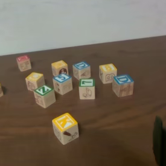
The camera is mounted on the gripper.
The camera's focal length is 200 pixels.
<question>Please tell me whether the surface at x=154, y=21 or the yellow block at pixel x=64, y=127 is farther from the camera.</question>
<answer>surface at x=154, y=21</answer>
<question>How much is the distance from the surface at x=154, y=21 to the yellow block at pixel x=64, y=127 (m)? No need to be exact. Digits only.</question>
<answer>0.48</answer>
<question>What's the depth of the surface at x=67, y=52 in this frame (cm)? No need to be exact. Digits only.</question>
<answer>59</answer>
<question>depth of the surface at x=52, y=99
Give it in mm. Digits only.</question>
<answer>388</answer>
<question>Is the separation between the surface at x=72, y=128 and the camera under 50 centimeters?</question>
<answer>Yes.</answer>
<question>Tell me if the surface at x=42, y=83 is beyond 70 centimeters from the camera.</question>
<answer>No.</answer>
